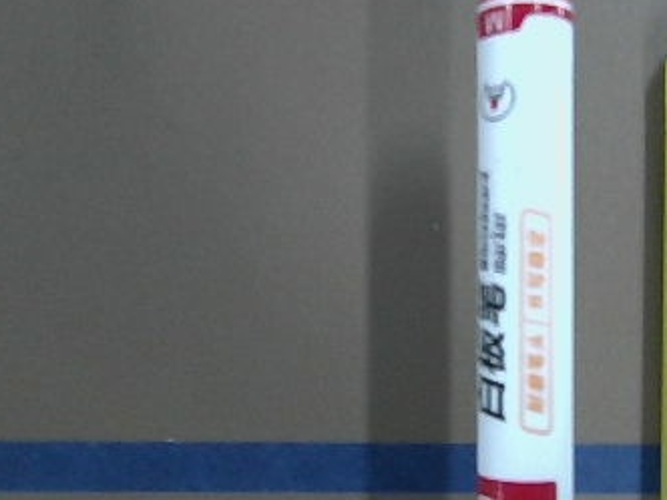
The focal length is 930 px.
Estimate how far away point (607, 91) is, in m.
0.192
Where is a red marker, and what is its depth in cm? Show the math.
Location: (527, 15)
Opposite edges: (479, 347), (571, 347)
Size in the image = 571 - 479 = 92 px
Physical size: about 1.3 cm
Depth = focal length * physical size / size in the image = 930 * 1.3 / 92 = 13.1 cm
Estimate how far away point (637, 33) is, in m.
0.193
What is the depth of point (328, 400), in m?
0.186
